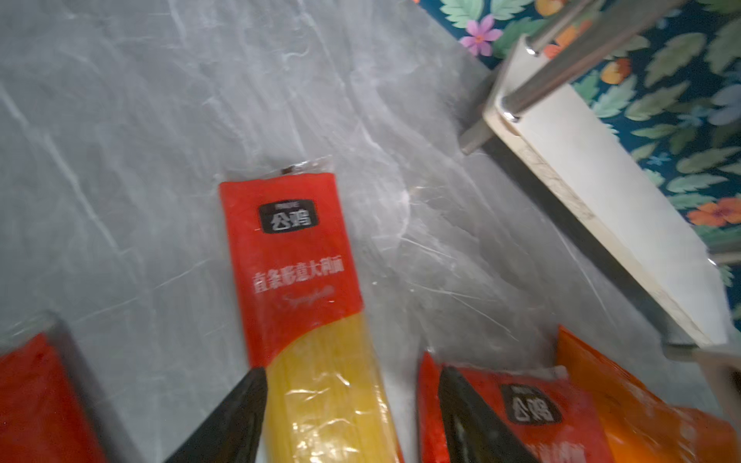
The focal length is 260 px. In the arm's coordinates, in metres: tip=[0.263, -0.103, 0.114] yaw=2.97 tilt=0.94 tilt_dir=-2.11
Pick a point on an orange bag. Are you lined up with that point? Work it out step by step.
Orange bag: at (654, 433)
Spot straight below the gripper: (300, 365)
Error right in the picture ≈ 0.325 m
Error up in the picture ≈ -0.059 m
Picture right, in the arm's axes = (cos(yaw), sin(yaw)) = (cos(2.97), sin(2.97)) = (-0.985, 0.171)
Picture up, in the arm's axes = (-sin(yaw), cos(yaw)) = (-0.171, -0.985)
Move = error right × picture right + error up × picture up = 0.325 × (-0.985, 0.171) + (-0.059) × (-0.171, -0.985) = (-0.310, 0.114) m
New position = tip + move = (0.263, -0.103) + (-0.310, 0.114) = (-0.047, 0.011) m
Distance to move = √((-0.310)² + 0.114²) = 0.330 m
Lined up (within 0.02 m)? 0.330 ≥ 0.02, so no
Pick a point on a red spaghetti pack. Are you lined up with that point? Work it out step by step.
Red spaghetti pack: at (546, 410)
Spot straight below the gripper: (300, 365)
Error right in the picture ≈ 0.188 m
Error up in the picture ≈ -0.033 m
Picture right, in the arm's axes = (cos(yaw), sin(yaw)) = (cos(2.97), sin(2.97)) = (-0.985, 0.171)
Picture up, in the arm's axes = (-sin(yaw), cos(yaw)) = (-0.171, -0.985)
Move = error right × picture right + error up × picture up = 0.188 × (-0.985, 0.171) + (-0.033) × (-0.171, -0.985) = (-0.180, 0.065) m
New position = tip + move = (0.263, -0.103) + (-0.180, 0.065) = (0.083, -0.038) m
Distance to move = √((-0.180)² + 0.065²) = 0.191 m
Lined up (within 0.02 m)? 0.191 ≥ 0.02, so no
